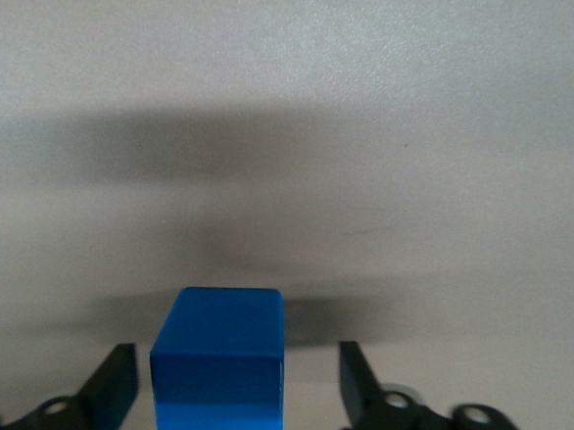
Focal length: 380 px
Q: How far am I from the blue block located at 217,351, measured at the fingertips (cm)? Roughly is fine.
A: around 3 centimeters
